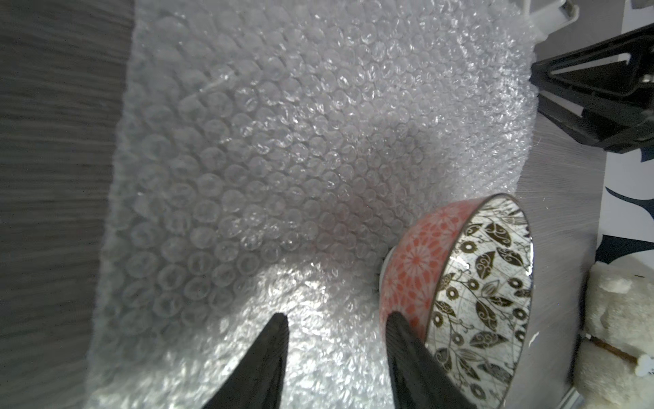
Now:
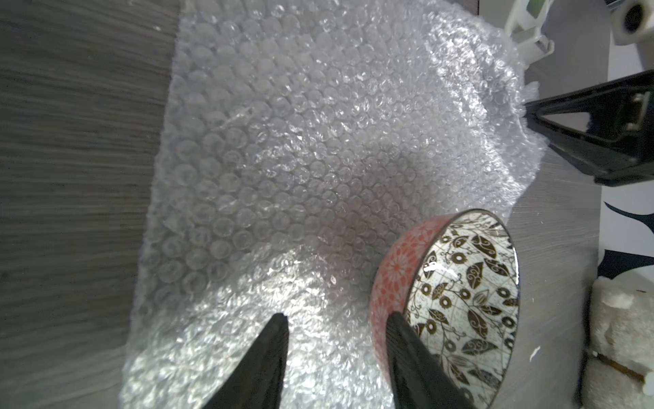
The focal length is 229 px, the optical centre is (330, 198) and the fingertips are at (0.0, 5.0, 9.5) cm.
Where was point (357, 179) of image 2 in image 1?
[362, 159]
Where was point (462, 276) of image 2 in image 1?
[470, 266]
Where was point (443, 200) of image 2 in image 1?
[452, 185]
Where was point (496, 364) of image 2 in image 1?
[507, 358]
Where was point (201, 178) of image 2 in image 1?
[177, 152]
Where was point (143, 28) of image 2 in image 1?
out of view
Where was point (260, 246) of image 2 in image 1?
[251, 233]
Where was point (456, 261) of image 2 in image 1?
[466, 250]
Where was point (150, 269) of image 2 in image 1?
[115, 262]
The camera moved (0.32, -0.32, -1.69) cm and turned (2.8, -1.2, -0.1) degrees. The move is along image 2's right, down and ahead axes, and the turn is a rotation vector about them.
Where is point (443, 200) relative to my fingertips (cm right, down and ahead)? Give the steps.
Same point in image 1: (452, 185)
Lens distortion: small
Corrected for the turn = (452, 185) rotated by (-2.8, 1.2, 0.1) degrees = (458, 196)
Shift in x = 458 − 443 = 15 px
Pixels from centre = 458 − 330 = 128 px
Depth = (focal length × move right − pixels from centre × move ahead) / shift = (229 × 0.32 − 128 × (-1.69)) / 15 = (73.28 − (-216.32)) / 15 = 289.6 / 15 = 19.3 cm
Right of the camera = (x − centre x) × depth / focal length = (443 − 330) × 19.3 / 229 = 9.5 cm
Down from the camera = (y − centre y) × depth / focal length = (200 − 198) × 19.3 / 229 = 0.2 cm
From the fingertips = (right, down, depth) − fingertips = (9.5, 0.2, 19.3) − (0.0, 5.0, 9.5) = (9.5, -4.8, 9.8) cm
Would closing now pinch that exact spot? no
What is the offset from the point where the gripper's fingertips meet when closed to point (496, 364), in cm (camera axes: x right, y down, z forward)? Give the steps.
Same point in image 1: (507, 358)
Lens distortion: small
Corrected for the turn = (507, 358) rotated by (-2.8, 1.2, 0.1) degrees = (521, 379)
Shift in x = 521 − 496 = 25 px
Pixels from centre = 521 − 330 = 191 px
Depth = (focal length × move right − pixels from centre × move ahead) / shift = (229 × 0.32 − 191 × (-1.69)) / 25 = (73.28 − (-322.79)) / 25 = 396.07 / 25 = 15.8 cm
Right of the camera ≈ 11.5 cm
Down from the camera ≈ 10.8 cm
From the fingertips = (right, down, depth) − fingertips = (11.5, 10.8, 15.8) − (0.0, 5.0, 9.5) = (11.5, 5.8, 6.3) cm
Would closing now pinch that exact spot? no
